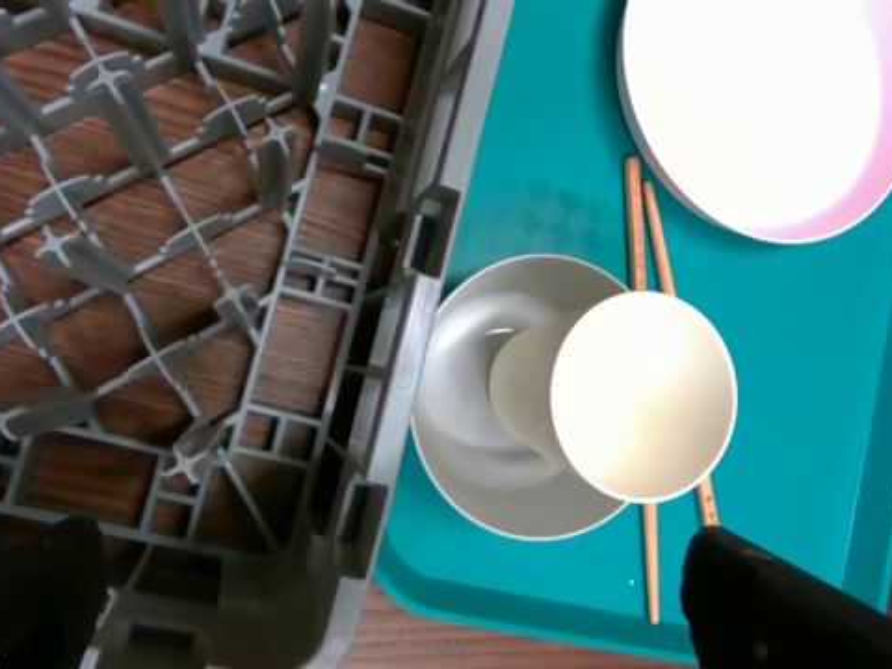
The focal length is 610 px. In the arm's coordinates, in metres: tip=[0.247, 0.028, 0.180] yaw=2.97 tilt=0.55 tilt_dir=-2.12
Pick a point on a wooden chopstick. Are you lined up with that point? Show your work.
Wooden chopstick: pixel (638, 240)
Going straight down, the gripper lands at: (307, 431)
Offset right in the image ~ 0.168 m
Offset up in the image ~ 0.095 m
Image right, in the arm's axes = (cos(yaw), sin(yaw)) = (cos(2.97), sin(2.97)) = (-0.985, 0.171)
Image up, in the arm's axes = (-sin(yaw), cos(yaw)) = (-0.171, -0.985)
Move = offset right * image right + offset up * image up = 0.168 * (-0.985, 0.171) + 0.095 * (-0.171, -0.985) = (-0.182, -0.065) m
Goal = tip + move = (0.247, 0.028) + (-0.182, -0.065) = (0.065, -0.037) m
Length of the move = sqrt((-0.182)**2 + (-0.065)**2) = 0.193 m
Lined up (within 0.02 m)? 0.193 >= 0.02, so no
